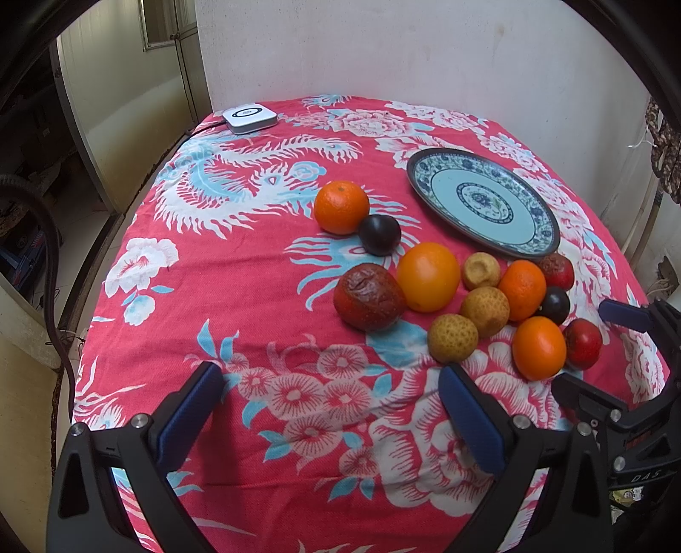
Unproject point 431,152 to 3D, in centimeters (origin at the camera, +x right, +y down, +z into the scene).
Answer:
(9.9, -13.4, 21.2)

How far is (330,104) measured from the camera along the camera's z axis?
0.334 m

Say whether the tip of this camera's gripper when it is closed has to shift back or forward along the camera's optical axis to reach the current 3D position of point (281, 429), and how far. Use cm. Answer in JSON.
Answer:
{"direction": "back", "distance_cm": 3.3}

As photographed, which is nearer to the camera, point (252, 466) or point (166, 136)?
point (252, 466)

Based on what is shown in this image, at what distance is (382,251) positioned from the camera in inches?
5.65

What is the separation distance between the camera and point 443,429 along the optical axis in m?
0.096

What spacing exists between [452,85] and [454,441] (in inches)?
20.96

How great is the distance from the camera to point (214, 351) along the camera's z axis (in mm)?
117

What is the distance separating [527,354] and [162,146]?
6.866ft

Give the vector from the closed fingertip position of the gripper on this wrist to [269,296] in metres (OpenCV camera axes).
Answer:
(-0.031, -0.032, 0.006)

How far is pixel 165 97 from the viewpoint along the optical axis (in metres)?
1.172

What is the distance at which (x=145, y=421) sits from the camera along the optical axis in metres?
0.061

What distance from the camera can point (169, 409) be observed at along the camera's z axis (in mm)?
71

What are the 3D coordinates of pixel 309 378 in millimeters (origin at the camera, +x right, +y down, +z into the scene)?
(-9, 39, 111)

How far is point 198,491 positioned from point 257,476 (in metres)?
0.031

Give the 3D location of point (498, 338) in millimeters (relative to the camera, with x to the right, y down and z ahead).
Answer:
(94, 26, 120)

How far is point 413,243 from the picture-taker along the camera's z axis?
161mm

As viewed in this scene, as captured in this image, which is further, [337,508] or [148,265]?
[148,265]

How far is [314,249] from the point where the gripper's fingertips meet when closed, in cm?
6.6

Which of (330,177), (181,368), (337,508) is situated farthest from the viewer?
(330,177)

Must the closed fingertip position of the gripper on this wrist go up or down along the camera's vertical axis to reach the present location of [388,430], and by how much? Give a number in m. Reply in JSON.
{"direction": "down", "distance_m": 0.024}

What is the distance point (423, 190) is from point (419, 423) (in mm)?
163

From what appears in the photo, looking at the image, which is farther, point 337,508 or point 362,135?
point 362,135

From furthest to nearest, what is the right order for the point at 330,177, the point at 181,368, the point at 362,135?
the point at 362,135 → the point at 330,177 → the point at 181,368

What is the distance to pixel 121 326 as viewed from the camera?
0.125m

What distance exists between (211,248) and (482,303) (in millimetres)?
161
